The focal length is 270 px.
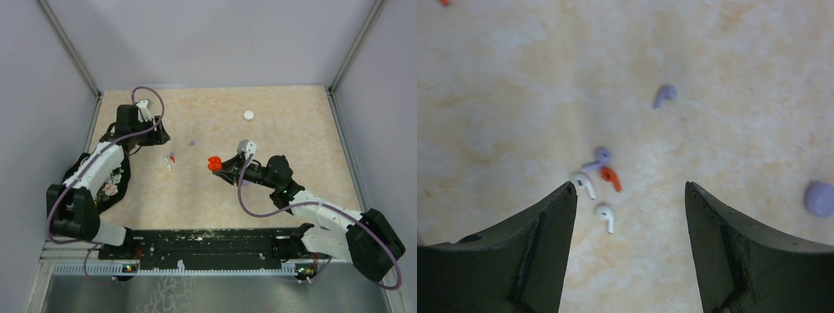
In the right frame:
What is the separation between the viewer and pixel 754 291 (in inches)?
2.55

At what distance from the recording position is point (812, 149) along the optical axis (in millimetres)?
371

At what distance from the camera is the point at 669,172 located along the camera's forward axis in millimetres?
304

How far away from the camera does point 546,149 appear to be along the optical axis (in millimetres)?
261

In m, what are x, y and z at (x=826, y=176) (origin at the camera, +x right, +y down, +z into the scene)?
(0.298, 0.030, 0.383)

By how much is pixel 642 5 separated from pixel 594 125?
14.0 centimetres

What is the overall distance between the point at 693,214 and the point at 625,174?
0.539 ft

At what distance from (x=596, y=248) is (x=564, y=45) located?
0.212 meters

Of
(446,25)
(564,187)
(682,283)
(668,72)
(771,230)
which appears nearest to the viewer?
(771,230)

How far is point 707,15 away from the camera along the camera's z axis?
30.5 centimetres

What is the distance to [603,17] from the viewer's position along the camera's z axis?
269mm

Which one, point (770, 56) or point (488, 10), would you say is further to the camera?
point (770, 56)

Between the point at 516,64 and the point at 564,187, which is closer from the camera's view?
the point at 564,187

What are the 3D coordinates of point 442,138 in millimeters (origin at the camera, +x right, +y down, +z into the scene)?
(-161, -16, 233)

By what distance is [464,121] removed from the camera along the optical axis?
0.238 metres

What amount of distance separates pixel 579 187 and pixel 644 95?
0.397 feet

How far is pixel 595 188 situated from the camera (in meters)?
0.278

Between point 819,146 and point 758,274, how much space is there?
1.322 ft

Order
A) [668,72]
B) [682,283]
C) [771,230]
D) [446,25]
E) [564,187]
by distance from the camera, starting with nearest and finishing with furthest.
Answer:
[771,230] < [564,187] < [446,25] < [668,72] < [682,283]

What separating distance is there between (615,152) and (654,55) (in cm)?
11.4

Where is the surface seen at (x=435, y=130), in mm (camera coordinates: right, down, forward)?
(-166, -23, 231)

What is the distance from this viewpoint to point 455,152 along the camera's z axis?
23.7 cm

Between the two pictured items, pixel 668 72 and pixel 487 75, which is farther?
pixel 668 72
